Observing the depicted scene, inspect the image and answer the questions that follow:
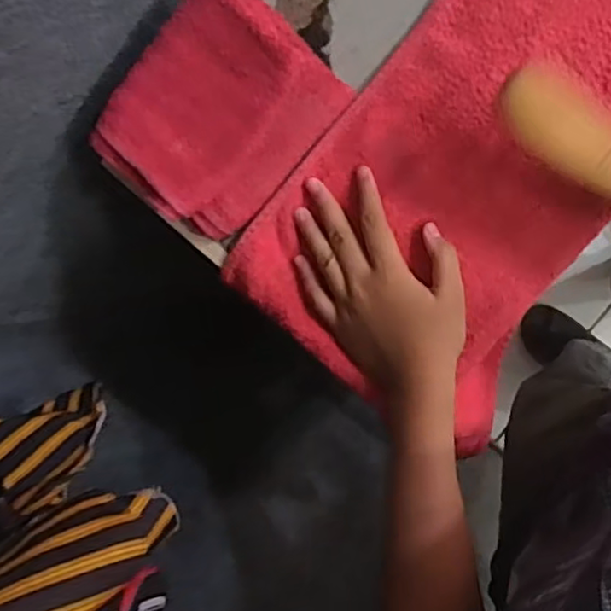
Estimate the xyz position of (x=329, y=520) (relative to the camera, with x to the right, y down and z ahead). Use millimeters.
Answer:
(36, 238, 743)

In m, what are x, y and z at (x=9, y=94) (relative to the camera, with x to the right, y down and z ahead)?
(-0.175, -0.132, 0.485)

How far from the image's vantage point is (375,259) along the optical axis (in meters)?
0.452

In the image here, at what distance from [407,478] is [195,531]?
0.273m

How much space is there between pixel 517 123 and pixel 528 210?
78 mm

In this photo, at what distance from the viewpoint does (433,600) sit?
0.400 meters

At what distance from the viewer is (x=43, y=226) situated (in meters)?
0.602

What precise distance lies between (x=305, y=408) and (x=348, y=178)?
1.638ft

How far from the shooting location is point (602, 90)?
0.413 meters

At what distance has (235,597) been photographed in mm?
599

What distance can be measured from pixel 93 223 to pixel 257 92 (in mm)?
265

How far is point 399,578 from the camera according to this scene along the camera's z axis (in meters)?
0.408

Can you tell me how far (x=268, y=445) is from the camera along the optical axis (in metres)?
0.837

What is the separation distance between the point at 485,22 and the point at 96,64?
27.3 centimetres

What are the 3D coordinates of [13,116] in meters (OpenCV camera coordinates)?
(-0.180, -0.123, 0.503)

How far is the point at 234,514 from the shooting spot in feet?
2.290

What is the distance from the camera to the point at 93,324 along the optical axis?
0.746 meters

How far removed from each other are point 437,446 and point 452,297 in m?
0.101
